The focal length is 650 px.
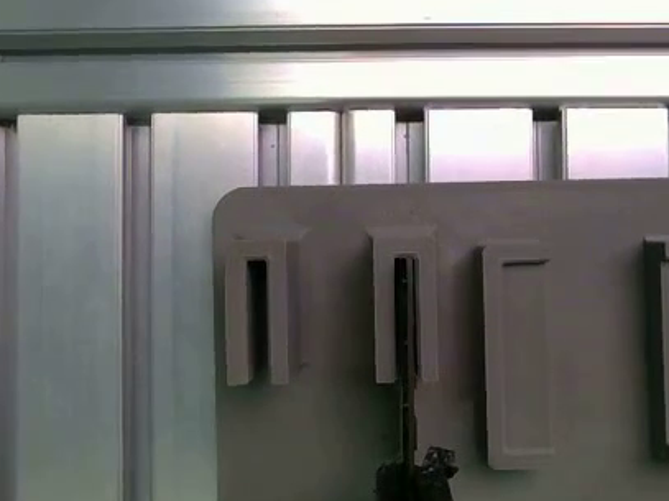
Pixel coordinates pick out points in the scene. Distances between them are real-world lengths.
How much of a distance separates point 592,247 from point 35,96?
0.165m

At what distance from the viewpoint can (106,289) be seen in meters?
0.191

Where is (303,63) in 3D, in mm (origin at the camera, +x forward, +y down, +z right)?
(187, -54, -9)

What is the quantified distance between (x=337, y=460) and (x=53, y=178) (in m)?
0.114

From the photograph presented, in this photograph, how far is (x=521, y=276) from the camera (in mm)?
172

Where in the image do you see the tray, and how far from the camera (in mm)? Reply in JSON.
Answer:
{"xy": [321, 455], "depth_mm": 183}

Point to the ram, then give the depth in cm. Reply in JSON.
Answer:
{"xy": [405, 363], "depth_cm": 16.5}

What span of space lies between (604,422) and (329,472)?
7.7 cm

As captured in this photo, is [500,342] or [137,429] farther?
[137,429]

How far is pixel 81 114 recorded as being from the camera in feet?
0.623

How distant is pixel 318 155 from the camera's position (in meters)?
0.187

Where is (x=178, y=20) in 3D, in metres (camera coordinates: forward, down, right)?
(0.187, -0.067, -0.045)

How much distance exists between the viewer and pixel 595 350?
0.178 metres

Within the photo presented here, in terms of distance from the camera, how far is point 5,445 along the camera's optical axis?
19.4 centimetres

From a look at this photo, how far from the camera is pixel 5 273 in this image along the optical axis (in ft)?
0.633

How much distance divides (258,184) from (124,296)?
0.165 feet

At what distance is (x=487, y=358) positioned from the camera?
170mm
